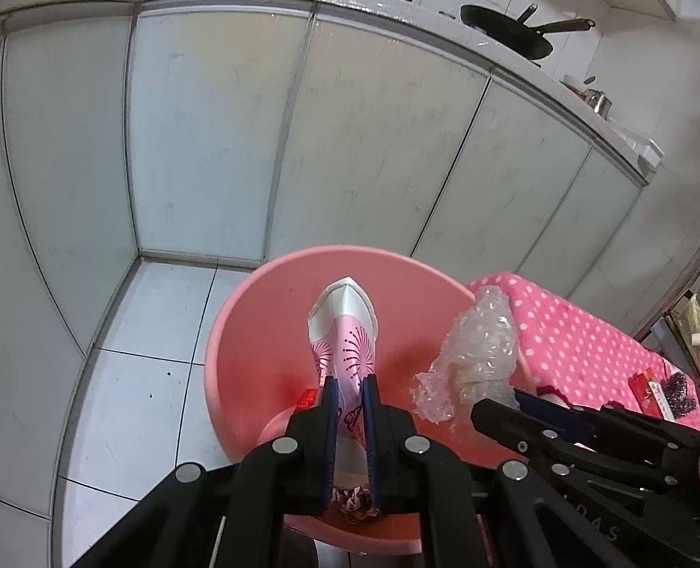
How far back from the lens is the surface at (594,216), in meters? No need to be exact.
0.81
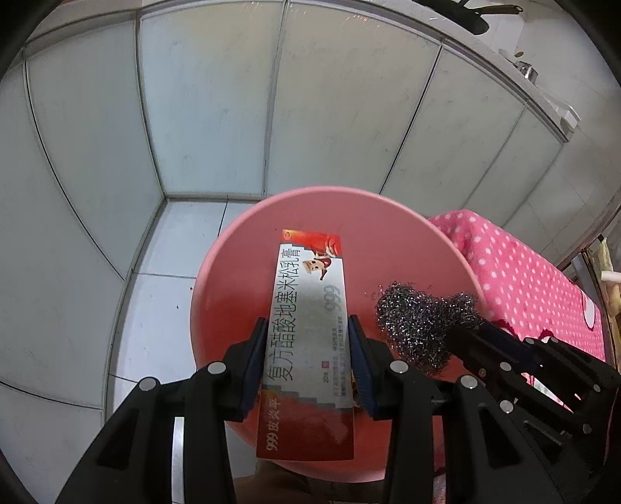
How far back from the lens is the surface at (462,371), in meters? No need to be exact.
0.14
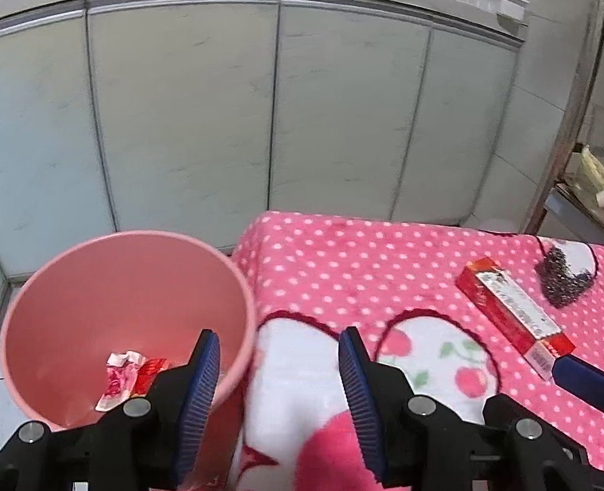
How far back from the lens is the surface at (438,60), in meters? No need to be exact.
0.83
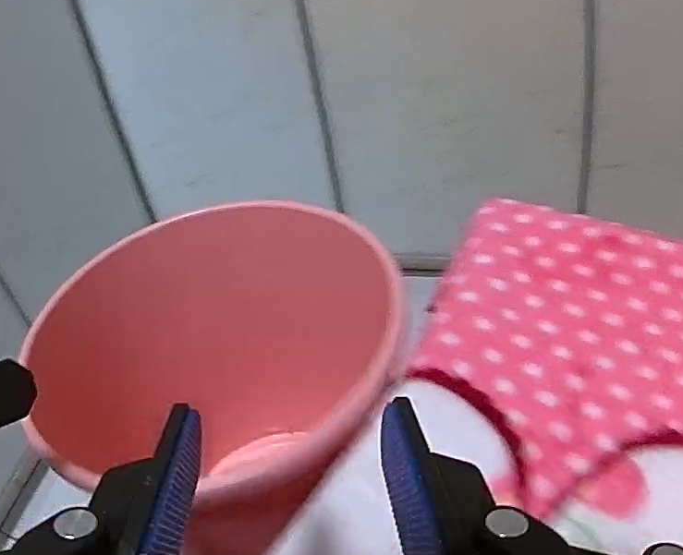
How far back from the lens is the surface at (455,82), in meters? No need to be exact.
0.75
